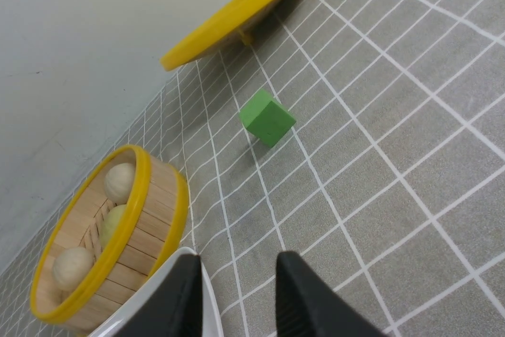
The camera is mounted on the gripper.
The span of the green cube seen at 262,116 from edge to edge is 0.05 m.
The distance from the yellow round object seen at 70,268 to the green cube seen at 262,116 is 0.28 m.
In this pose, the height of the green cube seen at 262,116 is 0.03 m.
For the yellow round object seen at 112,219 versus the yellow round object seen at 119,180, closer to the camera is the yellow round object seen at 112,219.
